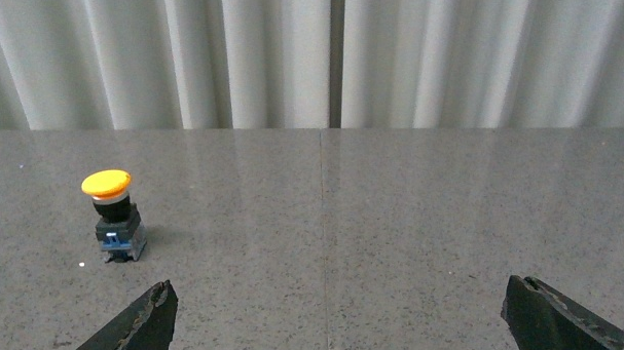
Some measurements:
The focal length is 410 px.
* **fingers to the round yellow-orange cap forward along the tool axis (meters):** 0.219
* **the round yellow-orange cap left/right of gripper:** left
